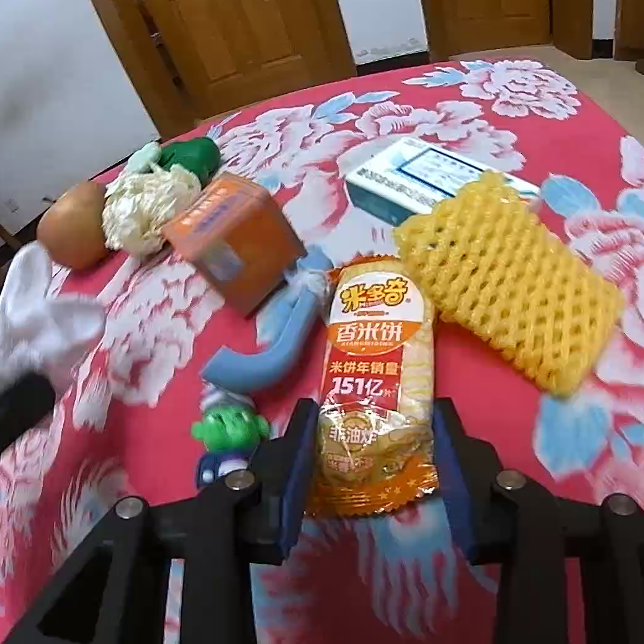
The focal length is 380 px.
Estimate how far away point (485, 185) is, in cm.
13.3
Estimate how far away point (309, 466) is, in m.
0.10
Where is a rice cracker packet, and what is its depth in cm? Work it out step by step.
Location: (378, 378)
Endpoints: (320, 387), (433, 387)
Size in pixels = 433 - 320 = 113 px
Physical size ≈ 3.5 cm
Distance from the camera = focal length × physical size / size in pixels = 380 × 3.5 / 113 = 11.8 cm
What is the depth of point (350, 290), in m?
0.14
